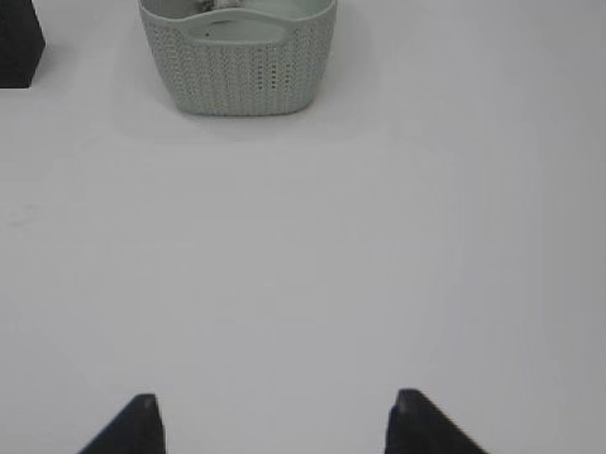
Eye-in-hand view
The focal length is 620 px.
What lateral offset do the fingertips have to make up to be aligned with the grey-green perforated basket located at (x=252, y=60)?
0.7 cm to the left
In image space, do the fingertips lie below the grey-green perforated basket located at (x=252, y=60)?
yes
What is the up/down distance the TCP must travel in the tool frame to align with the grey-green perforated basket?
3.0 cm up
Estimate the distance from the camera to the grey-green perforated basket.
46.1 cm
